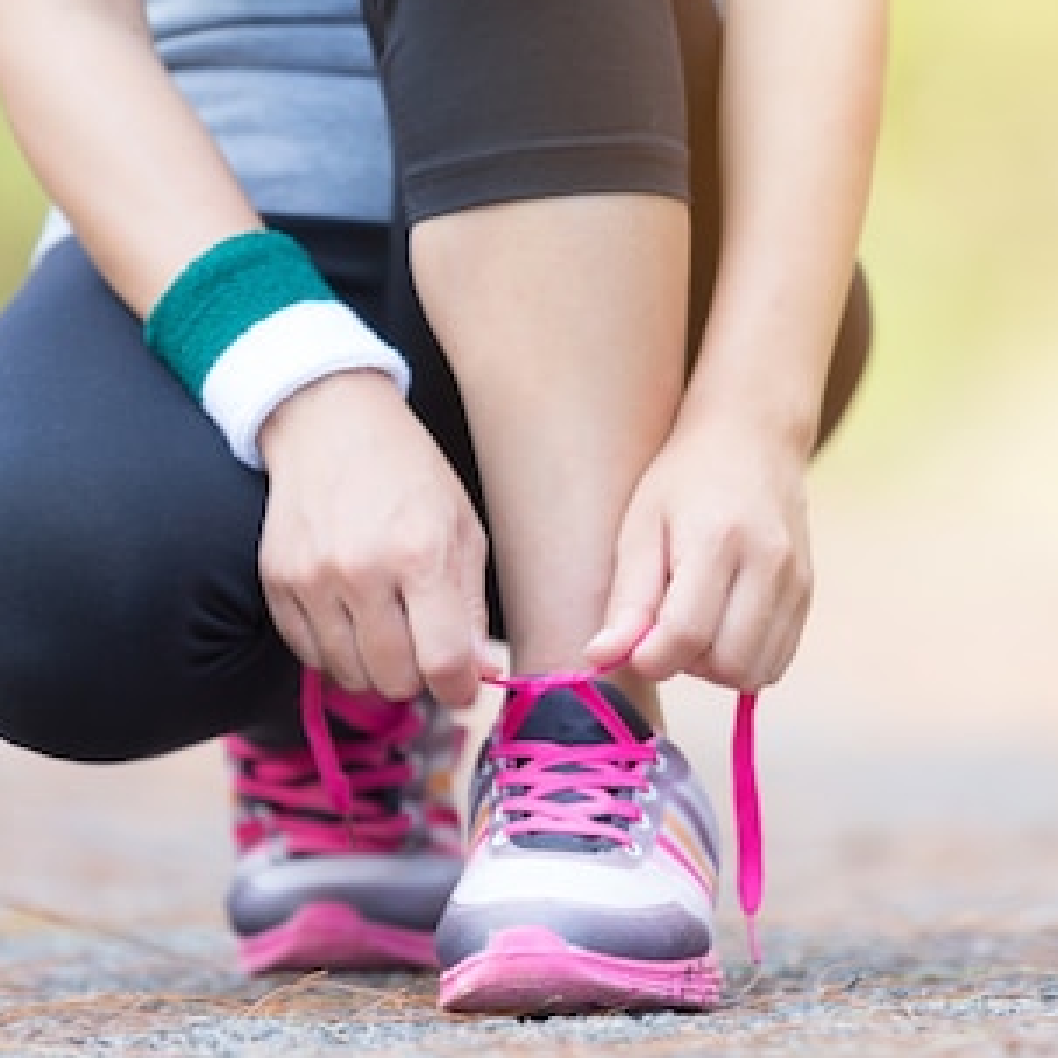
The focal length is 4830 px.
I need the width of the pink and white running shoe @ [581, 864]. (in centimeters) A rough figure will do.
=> Approximately 8 centimeters
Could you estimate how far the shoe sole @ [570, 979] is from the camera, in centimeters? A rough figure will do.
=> Approximately 160 centimeters
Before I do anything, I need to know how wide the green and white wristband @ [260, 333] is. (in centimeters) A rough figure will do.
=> Approximately 8 centimeters
